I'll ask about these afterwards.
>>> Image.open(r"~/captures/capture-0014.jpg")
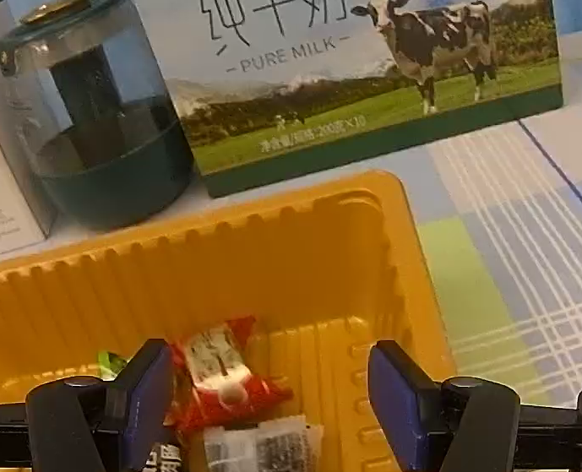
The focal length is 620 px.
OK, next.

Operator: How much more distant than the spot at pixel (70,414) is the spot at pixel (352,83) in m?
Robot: I'd say 0.334m.
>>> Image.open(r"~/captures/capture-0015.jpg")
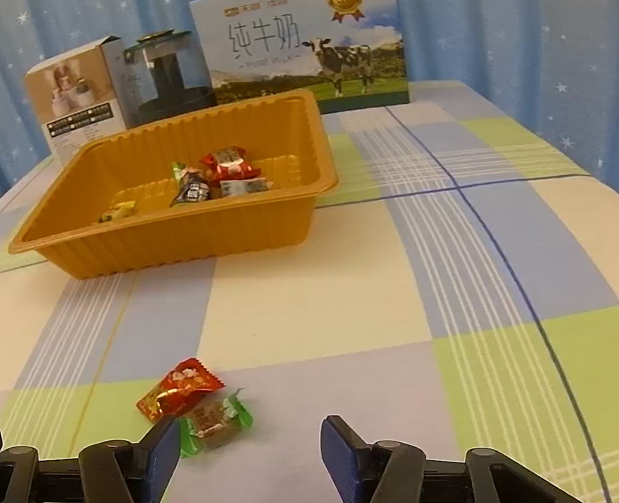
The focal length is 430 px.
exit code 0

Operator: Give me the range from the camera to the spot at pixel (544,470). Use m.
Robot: About 0.170m from the camera.
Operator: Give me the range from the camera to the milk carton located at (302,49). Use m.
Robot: 0.559m, roughly.
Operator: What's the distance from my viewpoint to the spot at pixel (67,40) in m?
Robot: The depth is 0.854m.
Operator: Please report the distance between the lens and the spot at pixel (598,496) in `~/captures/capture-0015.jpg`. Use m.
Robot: Its depth is about 0.151m.
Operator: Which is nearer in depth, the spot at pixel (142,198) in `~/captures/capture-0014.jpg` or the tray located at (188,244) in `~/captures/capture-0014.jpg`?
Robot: Should be the tray located at (188,244) in `~/captures/capture-0014.jpg`.
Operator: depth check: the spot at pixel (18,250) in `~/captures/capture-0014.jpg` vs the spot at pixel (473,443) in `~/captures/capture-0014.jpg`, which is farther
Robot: The spot at pixel (18,250) in `~/captures/capture-0014.jpg` is farther.
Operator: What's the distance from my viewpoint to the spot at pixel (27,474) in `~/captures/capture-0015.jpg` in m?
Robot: Close to 0.063m.
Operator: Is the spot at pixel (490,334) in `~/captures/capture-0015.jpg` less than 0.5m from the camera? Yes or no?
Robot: yes
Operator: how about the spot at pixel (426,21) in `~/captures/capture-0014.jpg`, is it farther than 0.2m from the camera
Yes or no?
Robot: yes
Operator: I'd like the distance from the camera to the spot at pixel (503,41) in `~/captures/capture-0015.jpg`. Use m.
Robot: I'd estimate 0.673m.
